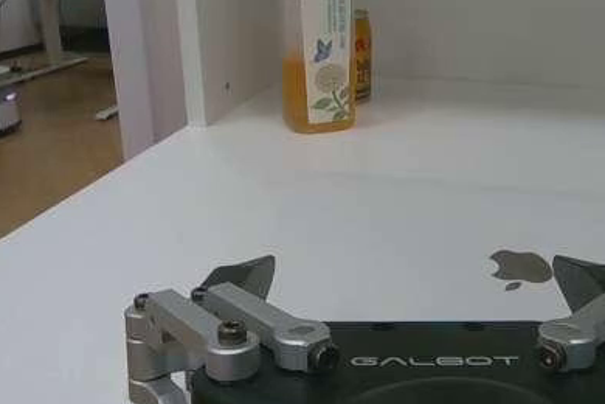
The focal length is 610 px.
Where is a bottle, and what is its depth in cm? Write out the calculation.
Position in the image: (317, 10)
Endpoints: (283, 10), (352, 10)
Apparent span = 352 − 283 = 69 px
Physical span ≈ 5.9 cm
Distance from the camera = focal length × physical span / apparent span = 610 × 5.9 / 69 = 52.2 cm
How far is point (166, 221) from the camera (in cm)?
37.8
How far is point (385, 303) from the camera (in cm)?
29.1
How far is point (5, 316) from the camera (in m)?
0.283
